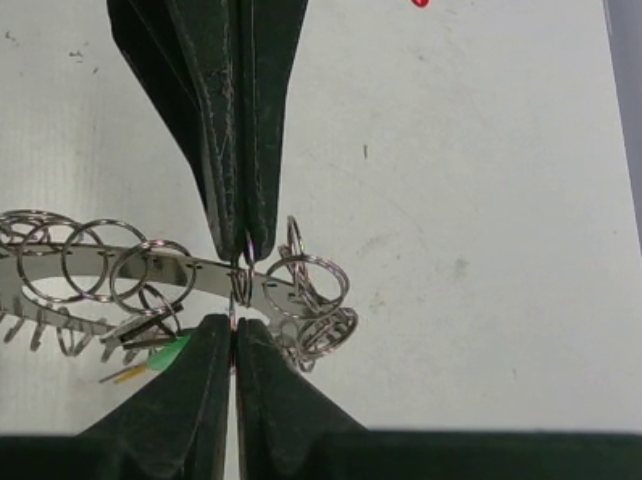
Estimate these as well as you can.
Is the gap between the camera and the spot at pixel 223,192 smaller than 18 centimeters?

yes

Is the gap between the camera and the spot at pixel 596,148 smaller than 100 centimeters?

yes

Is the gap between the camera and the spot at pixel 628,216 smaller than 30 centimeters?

no

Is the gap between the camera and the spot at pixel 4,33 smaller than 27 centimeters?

no

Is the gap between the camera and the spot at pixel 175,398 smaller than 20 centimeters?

yes

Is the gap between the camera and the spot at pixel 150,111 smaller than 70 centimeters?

yes

